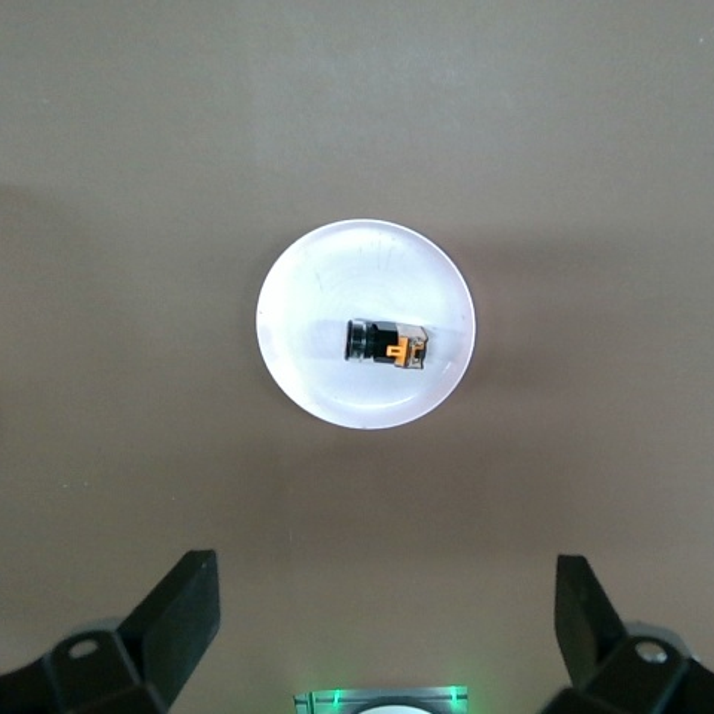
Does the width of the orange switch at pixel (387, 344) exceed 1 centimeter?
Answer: yes
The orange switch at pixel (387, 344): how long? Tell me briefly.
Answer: It's about 6.7 centimeters long.
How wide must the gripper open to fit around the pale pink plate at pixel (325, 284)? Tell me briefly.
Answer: Best guess: 18.6 centimeters.
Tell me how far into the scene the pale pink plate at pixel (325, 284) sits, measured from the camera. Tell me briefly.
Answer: 48.9 centimeters or so.
